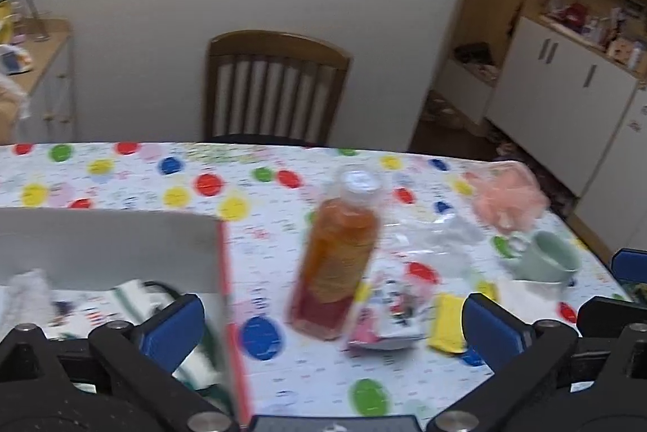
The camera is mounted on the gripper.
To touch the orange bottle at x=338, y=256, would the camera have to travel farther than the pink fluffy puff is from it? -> no
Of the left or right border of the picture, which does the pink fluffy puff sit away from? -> left
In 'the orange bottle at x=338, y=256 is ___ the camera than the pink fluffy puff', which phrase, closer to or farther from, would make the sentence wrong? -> farther from
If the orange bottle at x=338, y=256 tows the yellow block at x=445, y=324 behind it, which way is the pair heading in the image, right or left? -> left
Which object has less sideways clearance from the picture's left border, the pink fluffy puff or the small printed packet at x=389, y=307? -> the small printed packet
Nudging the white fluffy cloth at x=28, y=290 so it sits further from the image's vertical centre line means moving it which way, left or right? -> left
